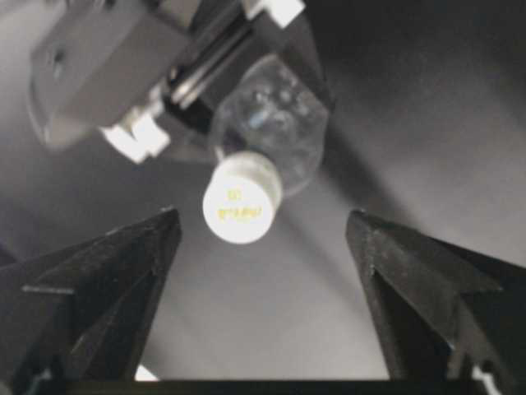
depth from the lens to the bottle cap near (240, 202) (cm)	22.6
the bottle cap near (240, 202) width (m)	0.031
